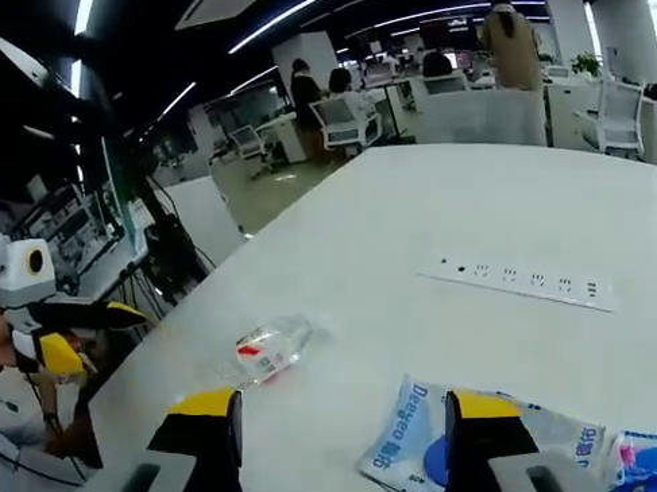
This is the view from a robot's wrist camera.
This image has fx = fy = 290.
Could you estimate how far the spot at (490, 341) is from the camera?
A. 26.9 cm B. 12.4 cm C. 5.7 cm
A
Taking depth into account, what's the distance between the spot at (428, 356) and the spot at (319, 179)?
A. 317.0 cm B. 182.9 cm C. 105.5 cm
A
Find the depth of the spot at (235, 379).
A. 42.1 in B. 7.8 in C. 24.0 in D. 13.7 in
D
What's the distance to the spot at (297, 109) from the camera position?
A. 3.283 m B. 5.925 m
A
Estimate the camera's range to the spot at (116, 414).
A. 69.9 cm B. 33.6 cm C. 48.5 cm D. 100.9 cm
B
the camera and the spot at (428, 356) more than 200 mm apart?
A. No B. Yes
B
